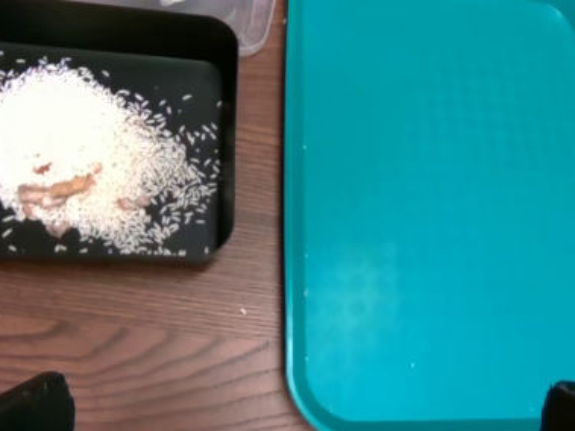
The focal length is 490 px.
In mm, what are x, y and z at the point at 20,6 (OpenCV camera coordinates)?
(-185, -145, 351)

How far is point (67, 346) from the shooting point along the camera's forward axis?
12.29 inches

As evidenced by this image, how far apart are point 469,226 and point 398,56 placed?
163 mm

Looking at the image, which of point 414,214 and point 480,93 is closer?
point 414,214

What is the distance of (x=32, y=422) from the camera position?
0.083 metres

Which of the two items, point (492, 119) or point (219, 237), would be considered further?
point (492, 119)

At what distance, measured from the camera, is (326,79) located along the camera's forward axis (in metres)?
0.412

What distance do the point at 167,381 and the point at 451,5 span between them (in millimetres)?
410

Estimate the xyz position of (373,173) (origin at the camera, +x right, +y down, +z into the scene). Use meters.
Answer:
(0.069, -0.033, 0.388)

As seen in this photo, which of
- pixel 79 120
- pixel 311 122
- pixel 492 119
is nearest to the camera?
pixel 79 120

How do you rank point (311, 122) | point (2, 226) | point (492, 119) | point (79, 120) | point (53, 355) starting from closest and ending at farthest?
point (53, 355) → point (2, 226) → point (79, 120) → point (311, 122) → point (492, 119)

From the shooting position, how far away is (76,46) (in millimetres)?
384

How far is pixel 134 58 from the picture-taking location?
39.1cm

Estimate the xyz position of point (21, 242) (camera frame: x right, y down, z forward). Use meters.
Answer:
(-0.175, 0.018, 0.331)

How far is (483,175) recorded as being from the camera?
1.320 ft

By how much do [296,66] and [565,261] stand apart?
0.269 m

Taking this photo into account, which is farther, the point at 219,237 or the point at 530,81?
the point at 530,81

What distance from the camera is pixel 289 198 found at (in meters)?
0.359

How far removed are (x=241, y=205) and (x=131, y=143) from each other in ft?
0.303

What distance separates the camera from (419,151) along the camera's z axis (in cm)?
40.2

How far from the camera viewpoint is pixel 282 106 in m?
0.399

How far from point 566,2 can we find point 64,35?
45.8cm

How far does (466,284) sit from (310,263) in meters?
0.121
